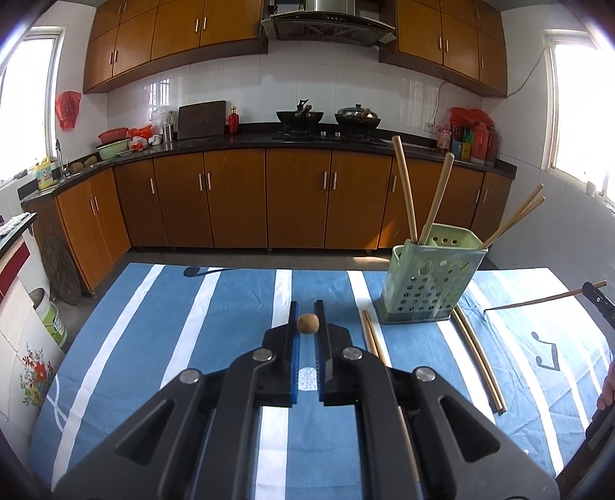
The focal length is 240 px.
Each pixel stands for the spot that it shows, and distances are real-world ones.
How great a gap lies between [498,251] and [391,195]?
120.0 centimetres

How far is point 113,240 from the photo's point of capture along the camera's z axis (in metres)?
1.28

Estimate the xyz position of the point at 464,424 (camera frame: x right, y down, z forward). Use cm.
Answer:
(4.4, 4.9, 4.1)

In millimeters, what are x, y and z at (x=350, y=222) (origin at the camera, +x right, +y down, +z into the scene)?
(280, -182, 1506)

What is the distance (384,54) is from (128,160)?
2000 millimetres

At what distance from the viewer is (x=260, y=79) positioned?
1.45 metres

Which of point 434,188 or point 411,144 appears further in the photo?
point 411,144

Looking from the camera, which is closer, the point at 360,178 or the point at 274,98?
the point at 360,178

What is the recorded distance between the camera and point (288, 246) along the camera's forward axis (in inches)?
62.29

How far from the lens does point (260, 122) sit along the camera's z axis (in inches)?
64.18

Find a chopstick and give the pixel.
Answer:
(307, 323)

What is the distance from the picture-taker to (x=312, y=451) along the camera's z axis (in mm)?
174

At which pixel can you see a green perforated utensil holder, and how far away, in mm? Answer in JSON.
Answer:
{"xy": [430, 277], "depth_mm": 282}

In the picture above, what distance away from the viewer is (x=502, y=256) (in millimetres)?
1518

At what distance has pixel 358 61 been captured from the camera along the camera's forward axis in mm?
1385

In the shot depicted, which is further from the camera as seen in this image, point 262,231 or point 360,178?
point 262,231

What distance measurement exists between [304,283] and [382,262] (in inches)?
50.60

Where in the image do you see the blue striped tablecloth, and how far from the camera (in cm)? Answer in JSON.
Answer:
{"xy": [173, 327], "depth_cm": 29.7}

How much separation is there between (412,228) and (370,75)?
1.86 meters

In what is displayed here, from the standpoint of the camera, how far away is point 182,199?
135.3cm
